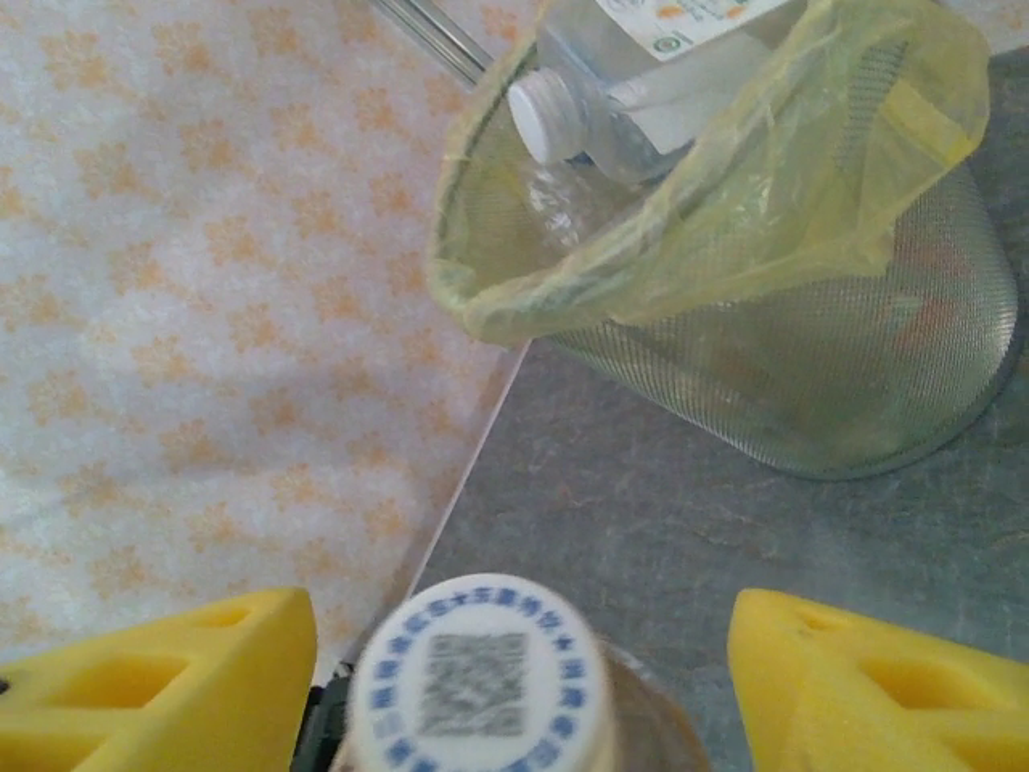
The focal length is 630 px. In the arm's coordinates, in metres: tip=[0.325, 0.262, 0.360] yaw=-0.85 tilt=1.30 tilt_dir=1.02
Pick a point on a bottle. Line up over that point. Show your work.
Bottle: pixel (484, 676)
Going straight down, the gripper lands at: (523, 617)
Offset right in the picture: about 0.009 m (as if seen from straight overhead; perspective puts the point's pixel left of the landing spot)
Offset up in the picture: about -0.014 m
Picture right, in the arm's axes = (cos(yaw), sin(yaw)) = (cos(-0.85), sin(-0.85)) = (0.660, -0.751)
Picture up, in the arm's axes = (-sin(yaw), cos(yaw)) = (0.751, 0.660)
Move = offset right * picture right + offset up * picture up = 0.009 * (0.660, -0.751) + (-0.014) * (0.751, 0.660) = (-0.005, -0.016) m
New position = tip + move = (0.325, 0.262) + (-0.005, -0.016) = (0.320, 0.246) m
Distance to move = sqrt((-0.005)^2 + (-0.016)^2) = 0.017 m
Already lined up (within 0.02 m)? 0.017 < 0.02, so yes
